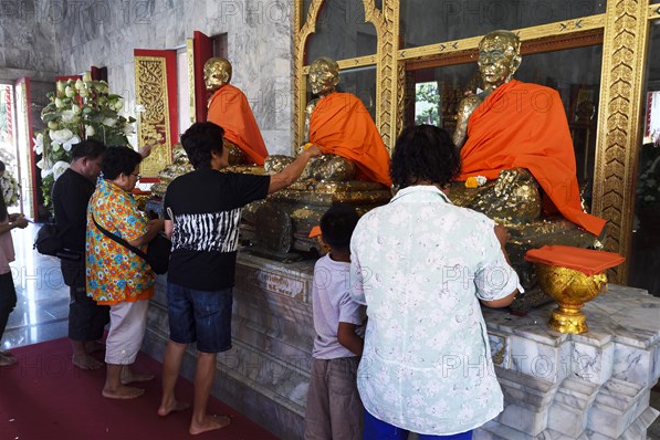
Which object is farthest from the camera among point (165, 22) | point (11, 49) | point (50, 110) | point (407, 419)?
point (11, 49)

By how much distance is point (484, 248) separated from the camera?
1.31 metres

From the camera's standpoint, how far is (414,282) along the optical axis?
136cm

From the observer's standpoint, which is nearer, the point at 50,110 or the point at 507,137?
the point at 507,137

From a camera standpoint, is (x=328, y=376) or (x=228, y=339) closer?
(x=328, y=376)

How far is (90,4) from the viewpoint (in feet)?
33.5

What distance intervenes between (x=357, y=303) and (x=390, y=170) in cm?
53

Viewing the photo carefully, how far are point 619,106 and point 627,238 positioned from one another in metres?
0.96

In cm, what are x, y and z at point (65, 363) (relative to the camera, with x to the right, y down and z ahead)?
(-172, 93, 336)

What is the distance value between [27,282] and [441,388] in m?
5.43

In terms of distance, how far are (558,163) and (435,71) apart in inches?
127

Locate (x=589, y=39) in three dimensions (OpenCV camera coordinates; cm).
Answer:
(199, -138, 396)

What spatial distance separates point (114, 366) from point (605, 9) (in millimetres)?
4172

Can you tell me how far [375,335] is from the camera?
1499mm

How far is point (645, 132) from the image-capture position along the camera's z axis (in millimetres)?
3807

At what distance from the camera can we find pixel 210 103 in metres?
4.04

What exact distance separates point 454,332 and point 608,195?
9.98 ft

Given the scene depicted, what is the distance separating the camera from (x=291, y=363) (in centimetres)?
262

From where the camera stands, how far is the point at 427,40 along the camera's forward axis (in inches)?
208

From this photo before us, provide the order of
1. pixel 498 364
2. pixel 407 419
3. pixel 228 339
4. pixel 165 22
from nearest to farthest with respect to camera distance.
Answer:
pixel 407 419 < pixel 498 364 < pixel 228 339 < pixel 165 22

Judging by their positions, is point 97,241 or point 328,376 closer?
point 328,376

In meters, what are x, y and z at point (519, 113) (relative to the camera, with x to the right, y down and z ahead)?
(0.91, -0.51, 2.50)

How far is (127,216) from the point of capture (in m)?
2.64
